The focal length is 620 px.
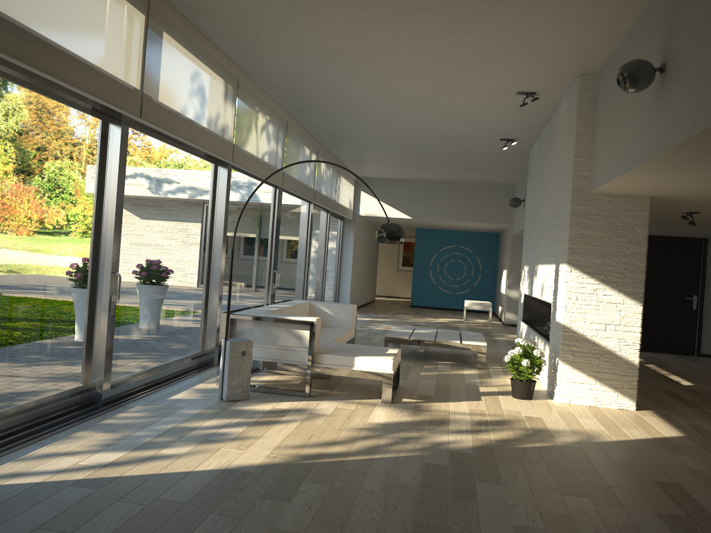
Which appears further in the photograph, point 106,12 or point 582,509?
point 106,12

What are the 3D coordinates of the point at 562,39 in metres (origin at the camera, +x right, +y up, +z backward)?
(1.64, 1.74, -4.89)

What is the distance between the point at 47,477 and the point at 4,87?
6.99 ft

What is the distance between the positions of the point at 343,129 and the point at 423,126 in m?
1.23

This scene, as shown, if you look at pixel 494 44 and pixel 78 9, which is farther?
pixel 494 44

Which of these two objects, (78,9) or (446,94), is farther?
(446,94)

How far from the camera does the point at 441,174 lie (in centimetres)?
1251

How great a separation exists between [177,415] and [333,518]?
1.93m

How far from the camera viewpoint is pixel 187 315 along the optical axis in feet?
19.2

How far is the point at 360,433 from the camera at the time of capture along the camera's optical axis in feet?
13.8

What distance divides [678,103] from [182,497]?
3.36 meters

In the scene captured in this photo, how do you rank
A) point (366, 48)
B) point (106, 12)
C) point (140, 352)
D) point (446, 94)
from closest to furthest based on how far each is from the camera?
point (106, 12), point (140, 352), point (366, 48), point (446, 94)

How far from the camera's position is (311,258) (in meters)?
10.8

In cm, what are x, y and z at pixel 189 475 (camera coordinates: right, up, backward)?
(-87, -113, -322)

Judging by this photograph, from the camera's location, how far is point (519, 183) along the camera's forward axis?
40.1 ft

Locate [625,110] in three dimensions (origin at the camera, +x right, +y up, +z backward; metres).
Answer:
(2.01, 1.11, -4.58)

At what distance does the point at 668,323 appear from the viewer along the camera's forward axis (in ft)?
33.6

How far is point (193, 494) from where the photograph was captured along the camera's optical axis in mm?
2966

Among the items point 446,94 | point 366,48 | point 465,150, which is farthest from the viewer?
point 465,150

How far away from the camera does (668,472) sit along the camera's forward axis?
384 centimetres

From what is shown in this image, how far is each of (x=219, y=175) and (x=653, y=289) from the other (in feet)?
25.1

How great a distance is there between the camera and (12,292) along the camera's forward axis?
11.9 ft

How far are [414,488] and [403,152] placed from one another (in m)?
7.69
